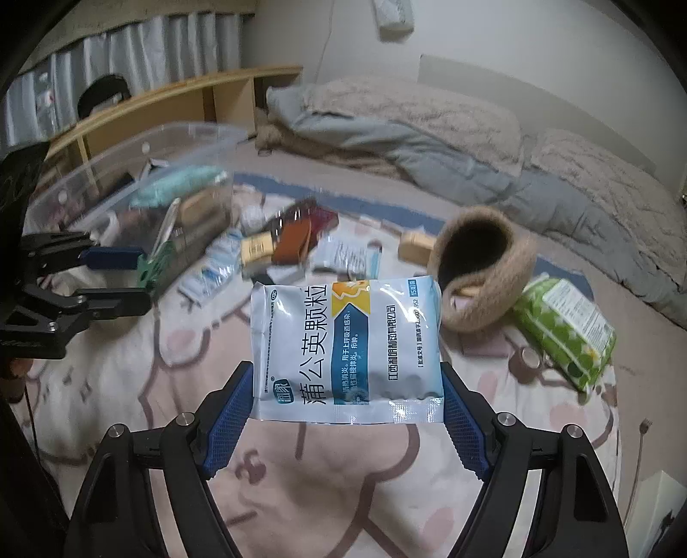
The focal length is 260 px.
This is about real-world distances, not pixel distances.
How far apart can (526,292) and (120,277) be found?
1.510 ft

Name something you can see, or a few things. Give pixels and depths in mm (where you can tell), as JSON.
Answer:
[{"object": "clip", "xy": [150, 266], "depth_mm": 149}, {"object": "woolly earmuff", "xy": [481, 266], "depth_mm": 355}, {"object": "clear plastic bin", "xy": [129, 189]}, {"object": "brown pouch", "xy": [296, 236], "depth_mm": 398}, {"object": "green dotted wipes pack", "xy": [563, 326], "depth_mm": 259}]

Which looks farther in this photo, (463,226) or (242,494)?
(463,226)

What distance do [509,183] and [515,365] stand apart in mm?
506

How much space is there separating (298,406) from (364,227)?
0.390 metres

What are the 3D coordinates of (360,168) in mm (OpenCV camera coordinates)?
(44, -375, 713)

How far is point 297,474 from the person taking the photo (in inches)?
7.94

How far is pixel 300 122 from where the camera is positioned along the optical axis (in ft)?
2.251

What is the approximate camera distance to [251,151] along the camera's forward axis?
816 millimetres

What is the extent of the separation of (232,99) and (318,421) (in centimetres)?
128.5

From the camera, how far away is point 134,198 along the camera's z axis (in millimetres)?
223

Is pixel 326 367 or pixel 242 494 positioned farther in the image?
pixel 242 494

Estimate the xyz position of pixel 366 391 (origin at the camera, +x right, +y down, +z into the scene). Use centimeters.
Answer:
(0.8, 3.7, 9.7)

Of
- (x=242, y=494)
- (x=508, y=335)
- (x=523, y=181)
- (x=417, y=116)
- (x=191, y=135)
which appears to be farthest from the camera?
(x=417, y=116)

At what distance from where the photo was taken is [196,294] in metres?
0.354

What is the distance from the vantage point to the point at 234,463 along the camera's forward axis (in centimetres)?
20.1

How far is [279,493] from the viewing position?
18.6cm

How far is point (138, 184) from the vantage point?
21.7cm
